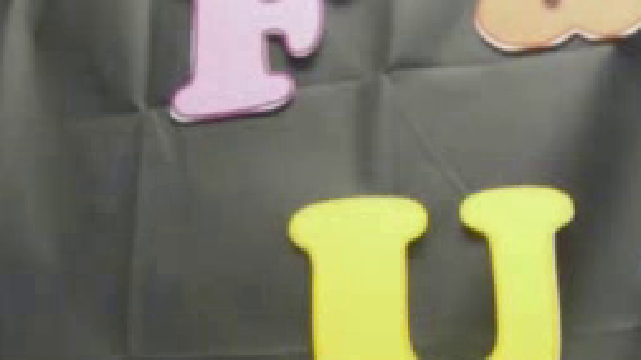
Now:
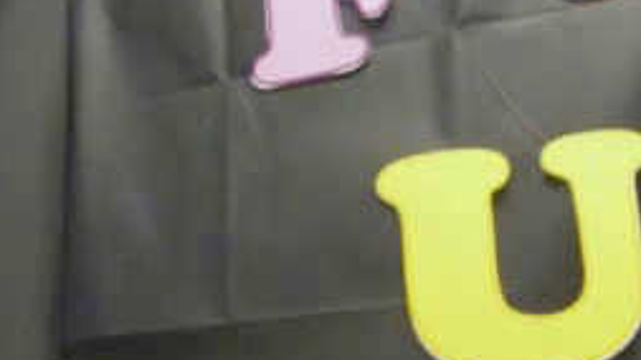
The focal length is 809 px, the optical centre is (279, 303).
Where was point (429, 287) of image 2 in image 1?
[336, 336]
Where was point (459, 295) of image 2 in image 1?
[367, 346]
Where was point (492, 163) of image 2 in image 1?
[410, 213]
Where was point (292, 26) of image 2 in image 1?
[218, 60]
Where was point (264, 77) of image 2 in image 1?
[183, 110]
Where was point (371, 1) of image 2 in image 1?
[300, 39]
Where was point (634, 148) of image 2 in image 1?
[556, 206]
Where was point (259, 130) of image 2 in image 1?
[174, 163]
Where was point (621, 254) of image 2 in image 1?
[536, 313]
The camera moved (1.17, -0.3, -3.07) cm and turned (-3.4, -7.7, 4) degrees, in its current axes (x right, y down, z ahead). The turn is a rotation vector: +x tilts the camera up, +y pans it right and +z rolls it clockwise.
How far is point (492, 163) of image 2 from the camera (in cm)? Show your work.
Same point in image 1: (410, 213)
Lens distortion: too large to triangulate
Depth by eye ≈ 100.3 cm
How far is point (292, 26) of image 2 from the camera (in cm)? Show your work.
Same point in image 1: (218, 60)
Lens distortion: too large to triangulate
Depth by eye ≈ 120.7 cm
